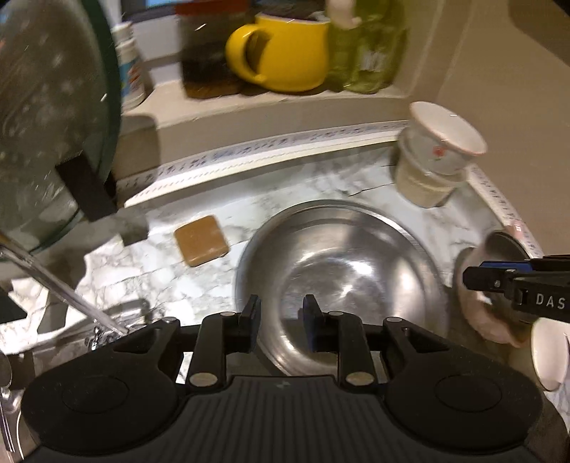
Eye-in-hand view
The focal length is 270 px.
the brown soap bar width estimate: 0.05 metres
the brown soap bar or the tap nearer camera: The tap
